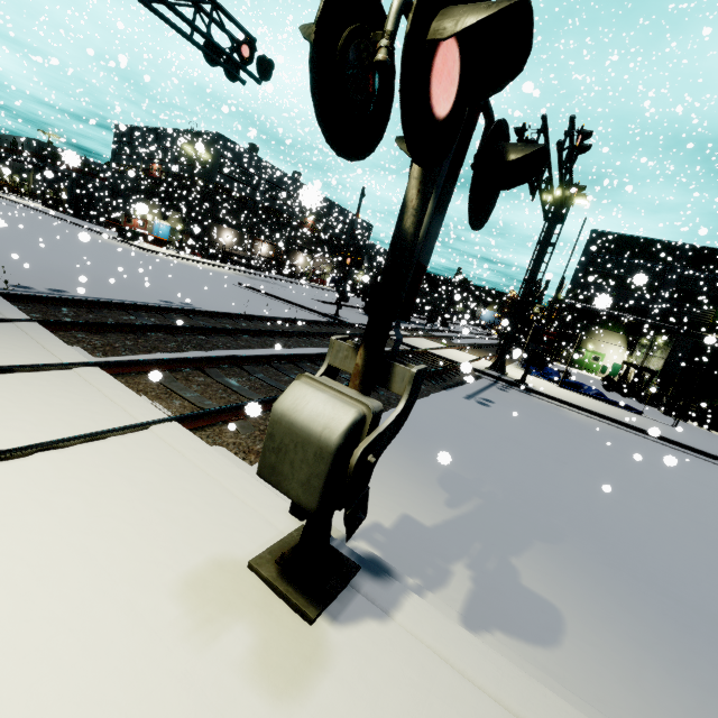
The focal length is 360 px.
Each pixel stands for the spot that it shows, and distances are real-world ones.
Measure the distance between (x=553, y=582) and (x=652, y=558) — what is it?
249 cm

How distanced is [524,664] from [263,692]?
219cm

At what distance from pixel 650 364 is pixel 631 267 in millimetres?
14577

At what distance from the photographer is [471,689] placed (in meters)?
2.46

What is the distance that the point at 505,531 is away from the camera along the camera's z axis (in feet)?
16.3

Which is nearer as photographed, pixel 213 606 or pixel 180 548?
pixel 213 606

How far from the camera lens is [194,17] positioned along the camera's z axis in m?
10.5

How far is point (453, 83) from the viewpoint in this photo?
174 centimetres

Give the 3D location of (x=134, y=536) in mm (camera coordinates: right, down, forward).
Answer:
(-1800, 1423, 2873)

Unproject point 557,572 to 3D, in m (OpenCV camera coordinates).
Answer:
(2.42, 2.62, 4.39)

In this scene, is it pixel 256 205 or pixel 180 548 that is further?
pixel 256 205

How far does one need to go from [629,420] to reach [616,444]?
5251 mm

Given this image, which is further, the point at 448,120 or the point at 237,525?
the point at 237,525

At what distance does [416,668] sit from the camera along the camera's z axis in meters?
2.50

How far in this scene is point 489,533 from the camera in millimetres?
4801

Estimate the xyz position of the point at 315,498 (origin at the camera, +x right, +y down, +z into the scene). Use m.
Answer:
(-0.26, 0.84, 2.15)

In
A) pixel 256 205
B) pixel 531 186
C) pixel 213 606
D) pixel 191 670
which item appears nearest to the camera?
pixel 191 670

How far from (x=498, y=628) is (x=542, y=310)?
14735mm

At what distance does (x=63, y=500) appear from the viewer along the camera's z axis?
3.00 metres

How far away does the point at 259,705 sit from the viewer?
2033mm

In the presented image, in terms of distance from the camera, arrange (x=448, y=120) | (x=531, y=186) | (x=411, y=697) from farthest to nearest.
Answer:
(x=531, y=186) → (x=411, y=697) → (x=448, y=120)

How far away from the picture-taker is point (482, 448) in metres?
7.89

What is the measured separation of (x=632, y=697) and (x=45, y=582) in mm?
4639
